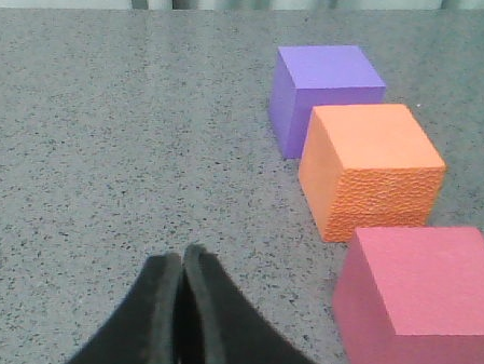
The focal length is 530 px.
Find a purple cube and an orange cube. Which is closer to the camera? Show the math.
Purple cube: pixel (314, 76), depth ≈ 36.4 cm
Orange cube: pixel (371, 169), depth ≈ 28.8 cm
Comparison: 28.8 < 36.4
Closer to the camera: orange cube
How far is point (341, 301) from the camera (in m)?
0.27
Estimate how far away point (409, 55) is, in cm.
51.5
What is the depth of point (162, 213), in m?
0.34
